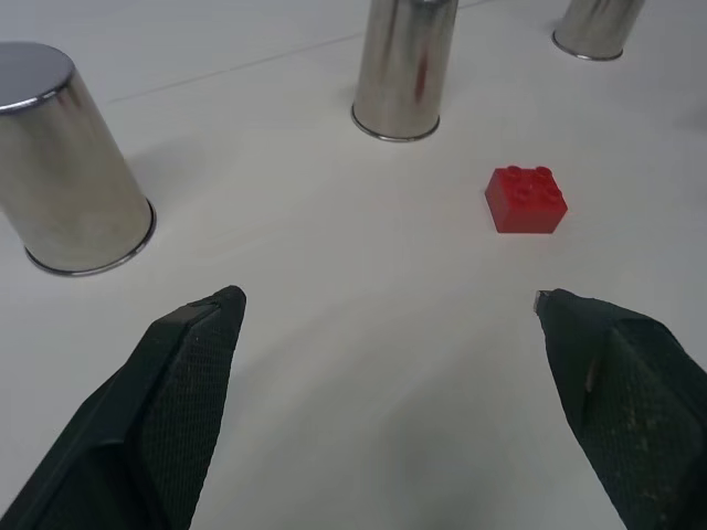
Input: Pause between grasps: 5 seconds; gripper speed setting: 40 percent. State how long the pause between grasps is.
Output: 5 seconds
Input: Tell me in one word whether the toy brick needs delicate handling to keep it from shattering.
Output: No
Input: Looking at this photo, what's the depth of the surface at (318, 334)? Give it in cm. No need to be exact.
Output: 19 cm
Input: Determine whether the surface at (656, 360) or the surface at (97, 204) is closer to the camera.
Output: the surface at (656, 360)
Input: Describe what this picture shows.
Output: Two dark gripper fingers reach over a white surface holding a small red toy brick and three shiny silver cylinders, two of them cut off by the top edge.
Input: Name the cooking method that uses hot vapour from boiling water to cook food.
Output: Steaming
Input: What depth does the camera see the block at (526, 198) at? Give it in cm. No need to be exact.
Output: 22 cm
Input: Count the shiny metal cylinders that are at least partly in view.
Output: There are three shiny metal cylinders in view.
